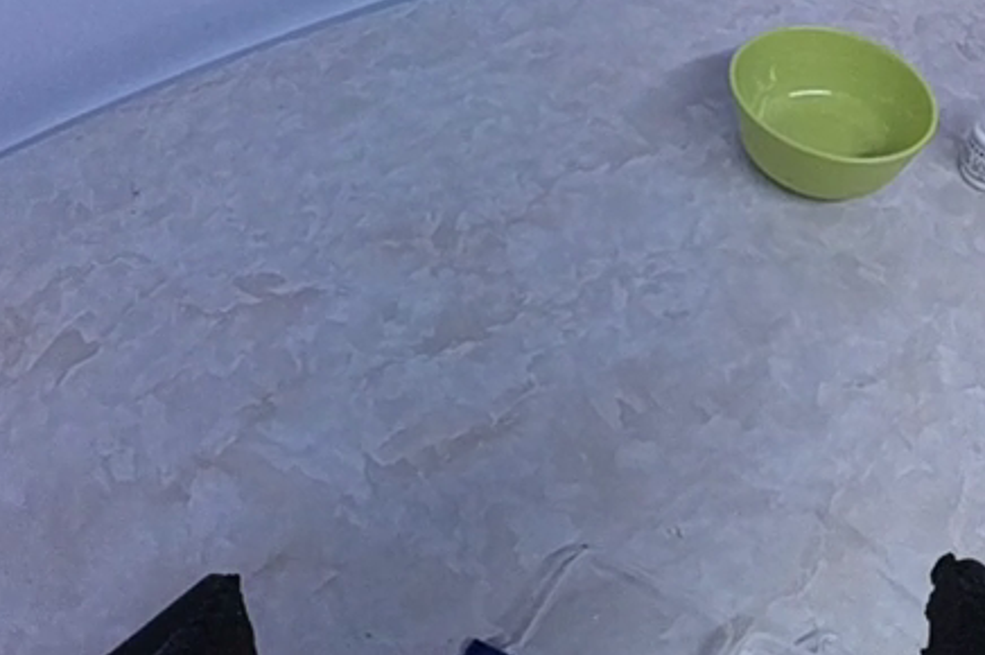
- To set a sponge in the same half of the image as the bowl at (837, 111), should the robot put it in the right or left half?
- right
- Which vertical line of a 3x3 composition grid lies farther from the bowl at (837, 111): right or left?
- left
